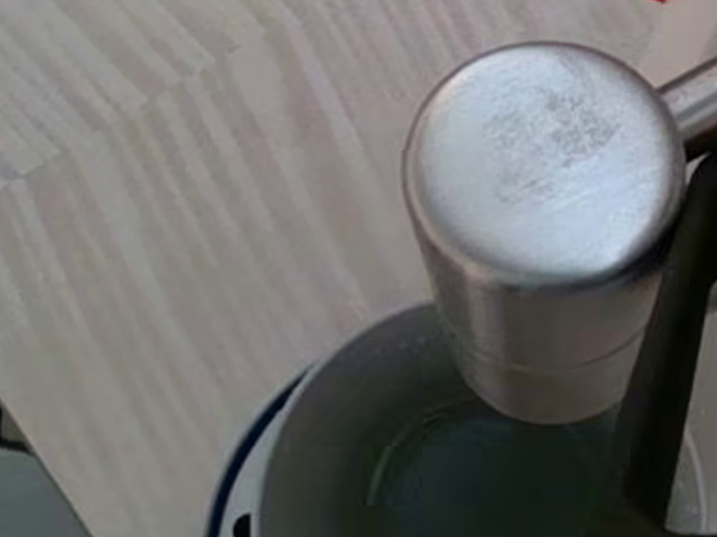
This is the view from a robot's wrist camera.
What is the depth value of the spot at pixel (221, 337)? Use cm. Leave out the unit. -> 37.0
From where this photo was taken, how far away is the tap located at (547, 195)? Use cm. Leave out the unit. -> 10.4
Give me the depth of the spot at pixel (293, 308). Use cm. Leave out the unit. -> 37.0
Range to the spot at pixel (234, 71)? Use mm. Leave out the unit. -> 390
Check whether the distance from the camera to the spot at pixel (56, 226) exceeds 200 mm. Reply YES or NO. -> YES.
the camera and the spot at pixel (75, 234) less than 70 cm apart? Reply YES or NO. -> YES.
